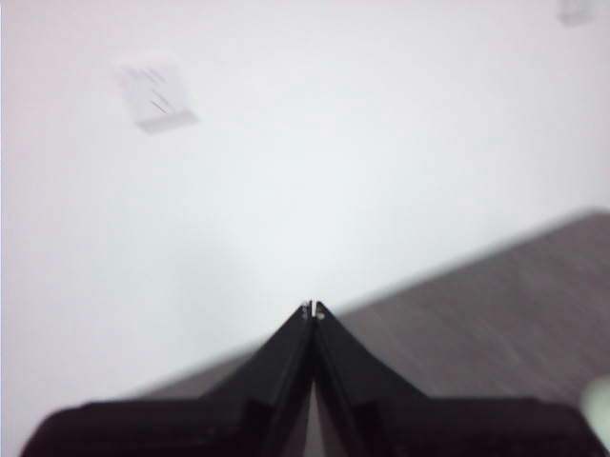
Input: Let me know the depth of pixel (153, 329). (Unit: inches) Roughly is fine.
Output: In camera coordinates, pixel (153, 329) has a depth of 32 in.
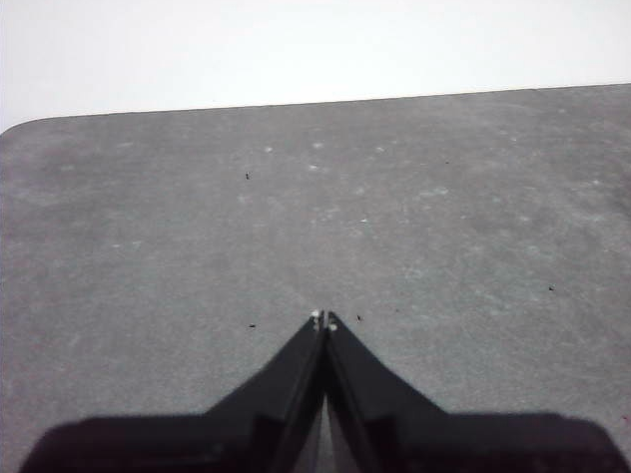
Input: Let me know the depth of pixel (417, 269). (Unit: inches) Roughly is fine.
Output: In camera coordinates, pixel (417, 269) has a depth of 14 in.
